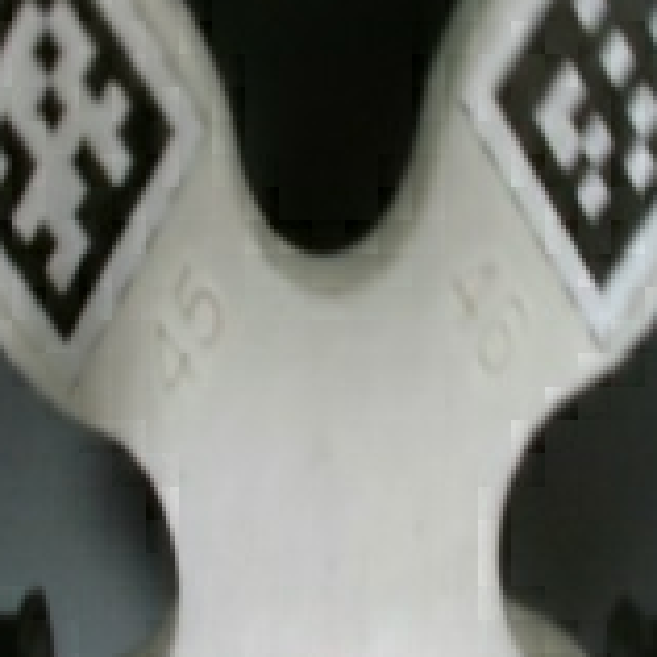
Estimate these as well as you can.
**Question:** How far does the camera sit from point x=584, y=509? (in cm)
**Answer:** Roughly 12.6 centimetres from the viewpoint.

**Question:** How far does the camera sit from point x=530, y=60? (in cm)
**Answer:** Roughly 6.7 centimetres from the viewpoint.

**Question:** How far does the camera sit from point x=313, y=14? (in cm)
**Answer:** Roughly 10.9 centimetres from the viewpoint.

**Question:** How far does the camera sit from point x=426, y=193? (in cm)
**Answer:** Roughly 6.8 centimetres from the viewpoint.

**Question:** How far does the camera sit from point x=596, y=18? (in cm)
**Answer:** Roughly 7.6 centimetres from the viewpoint.

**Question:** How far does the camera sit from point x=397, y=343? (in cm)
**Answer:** Roughly 7.0 centimetres from the viewpoint.

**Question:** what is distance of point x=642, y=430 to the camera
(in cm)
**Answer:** Around 12.5 centimetres.

